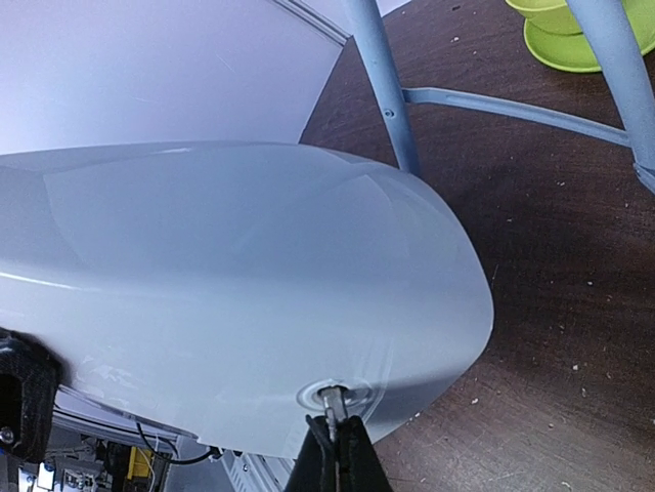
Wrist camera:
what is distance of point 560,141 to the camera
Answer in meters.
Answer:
That's 0.216 meters.
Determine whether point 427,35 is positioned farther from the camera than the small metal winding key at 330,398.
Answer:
yes
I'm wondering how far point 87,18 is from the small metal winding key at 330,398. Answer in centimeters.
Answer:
They're about 76.8 centimeters apart.
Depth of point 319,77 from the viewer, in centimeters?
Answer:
72.5 centimeters or so.
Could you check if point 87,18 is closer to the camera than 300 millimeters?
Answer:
no
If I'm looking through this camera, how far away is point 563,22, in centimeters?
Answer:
Somewhere near 19.6 centimeters.
